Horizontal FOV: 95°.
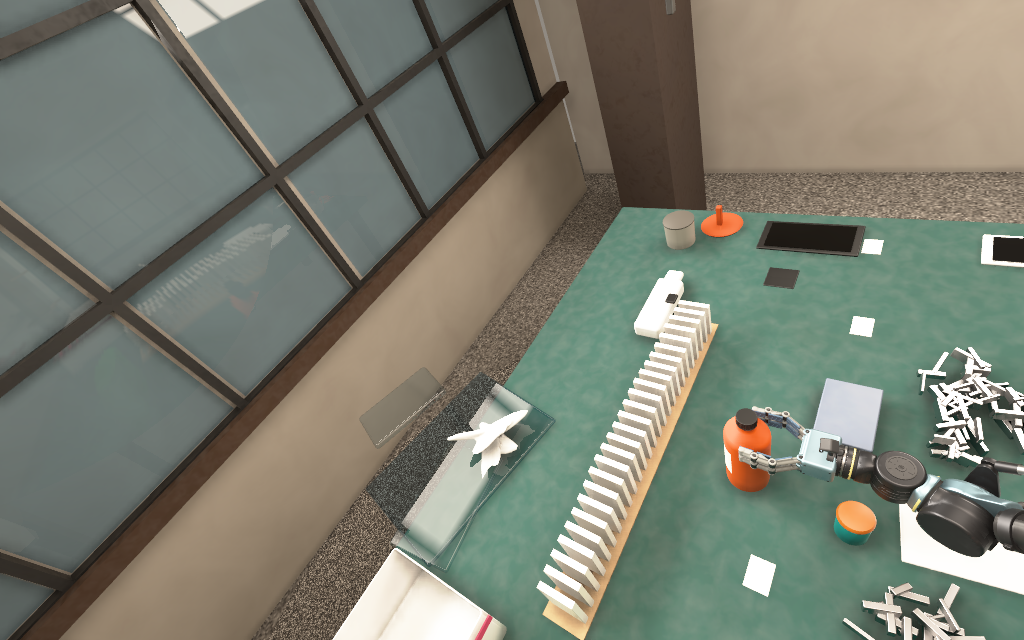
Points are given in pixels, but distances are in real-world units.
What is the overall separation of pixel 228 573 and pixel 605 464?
1797 mm

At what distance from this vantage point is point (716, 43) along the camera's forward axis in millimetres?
2746

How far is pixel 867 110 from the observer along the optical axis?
2.600 metres

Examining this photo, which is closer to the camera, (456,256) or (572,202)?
(456,256)

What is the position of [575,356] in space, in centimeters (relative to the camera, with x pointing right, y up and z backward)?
(22.0, -12.6, -163.1)

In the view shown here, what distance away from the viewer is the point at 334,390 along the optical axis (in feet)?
7.371

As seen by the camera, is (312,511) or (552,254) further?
(552,254)

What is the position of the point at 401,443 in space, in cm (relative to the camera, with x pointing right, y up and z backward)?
(-61.6, -68.8, -262.4)

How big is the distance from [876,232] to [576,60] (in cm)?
241.0

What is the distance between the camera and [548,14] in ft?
10.295

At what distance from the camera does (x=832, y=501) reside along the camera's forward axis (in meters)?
1.075

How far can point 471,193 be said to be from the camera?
104.21 inches

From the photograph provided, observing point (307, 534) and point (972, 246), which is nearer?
point (972, 246)

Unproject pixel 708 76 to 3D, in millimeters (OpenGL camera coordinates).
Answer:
(1210, 1499, -2900)

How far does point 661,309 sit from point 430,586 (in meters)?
1.080

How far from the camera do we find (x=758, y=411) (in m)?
1.045

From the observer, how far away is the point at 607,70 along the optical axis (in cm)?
226.4

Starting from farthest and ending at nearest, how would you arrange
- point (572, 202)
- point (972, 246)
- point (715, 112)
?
point (572, 202) > point (715, 112) > point (972, 246)

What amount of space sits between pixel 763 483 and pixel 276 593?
219.7 cm

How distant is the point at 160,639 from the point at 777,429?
2.346 m

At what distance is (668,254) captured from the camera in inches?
71.76

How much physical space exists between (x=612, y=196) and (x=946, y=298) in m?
2.474

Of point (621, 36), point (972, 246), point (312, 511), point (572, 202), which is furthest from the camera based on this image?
point (572, 202)
